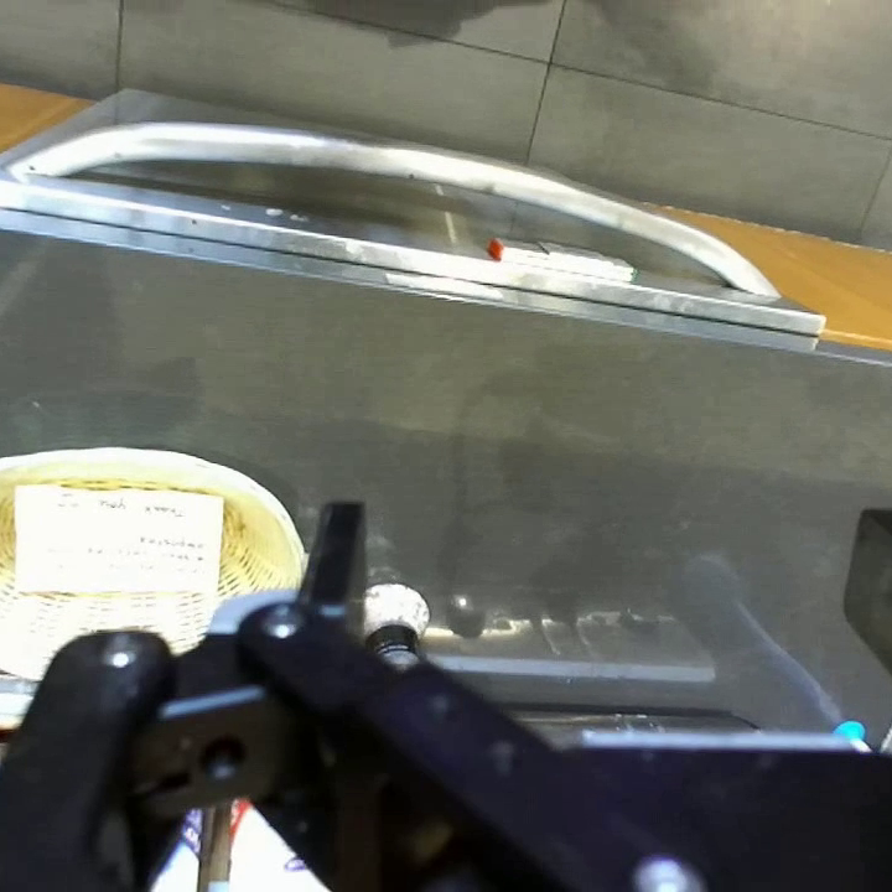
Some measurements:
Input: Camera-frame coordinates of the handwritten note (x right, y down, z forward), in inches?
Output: [-8.6, 2.4, 22.9]
